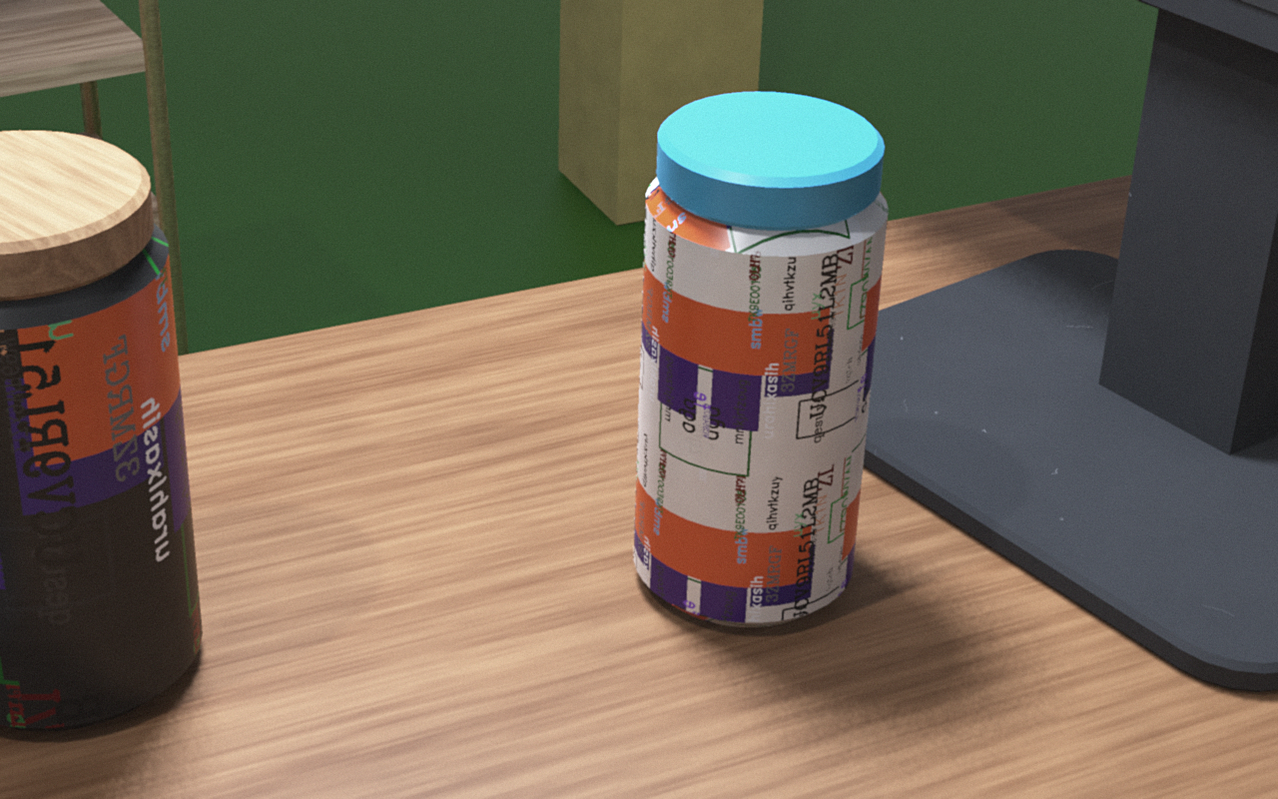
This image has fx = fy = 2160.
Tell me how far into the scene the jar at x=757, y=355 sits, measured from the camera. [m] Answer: about 0.564 metres
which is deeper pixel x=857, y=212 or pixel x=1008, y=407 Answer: pixel x=1008, y=407
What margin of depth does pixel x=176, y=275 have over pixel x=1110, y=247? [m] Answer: about 1.041 metres
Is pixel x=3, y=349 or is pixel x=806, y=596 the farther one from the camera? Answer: pixel x=806, y=596
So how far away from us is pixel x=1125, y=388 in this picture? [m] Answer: about 0.713 metres
